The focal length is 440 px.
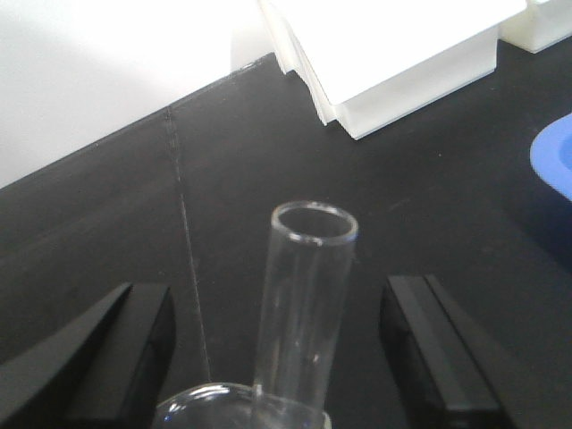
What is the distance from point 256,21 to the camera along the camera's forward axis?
54.7 centimetres

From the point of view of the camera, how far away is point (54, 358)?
7.4 centimetres

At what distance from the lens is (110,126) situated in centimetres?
57.4

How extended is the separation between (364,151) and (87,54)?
1.199ft

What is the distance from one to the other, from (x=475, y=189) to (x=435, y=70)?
10.9 cm

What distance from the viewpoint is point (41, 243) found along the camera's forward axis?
1.464 feet

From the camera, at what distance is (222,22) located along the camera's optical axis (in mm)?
537

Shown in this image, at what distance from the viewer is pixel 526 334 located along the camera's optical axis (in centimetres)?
20.5

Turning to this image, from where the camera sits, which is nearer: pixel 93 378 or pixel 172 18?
pixel 93 378

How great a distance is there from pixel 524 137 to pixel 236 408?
257 millimetres

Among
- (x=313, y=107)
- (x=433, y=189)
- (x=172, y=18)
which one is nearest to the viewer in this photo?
(x=433, y=189)

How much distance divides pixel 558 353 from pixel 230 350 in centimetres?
16.7

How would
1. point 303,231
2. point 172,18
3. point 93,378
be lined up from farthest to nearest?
point 172,18 → point 303,231 → point 93,378

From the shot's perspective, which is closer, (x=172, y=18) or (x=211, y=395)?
(x=211, y=395)

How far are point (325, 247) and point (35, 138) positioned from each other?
0.574 meters

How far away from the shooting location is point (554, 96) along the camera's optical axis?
1.012 ft

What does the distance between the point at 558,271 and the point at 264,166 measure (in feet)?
0.775

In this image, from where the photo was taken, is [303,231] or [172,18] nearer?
[303,231]

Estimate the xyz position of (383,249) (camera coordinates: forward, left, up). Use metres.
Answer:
(0.272, -0.065, -0.033)

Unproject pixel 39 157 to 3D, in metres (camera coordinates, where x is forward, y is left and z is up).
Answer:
(0.574, 0.312, 0.051)

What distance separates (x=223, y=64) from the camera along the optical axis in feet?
1.858

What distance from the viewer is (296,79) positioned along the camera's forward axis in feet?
1.604

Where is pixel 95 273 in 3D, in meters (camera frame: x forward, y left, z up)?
(0.373, 0.156, -0.065)
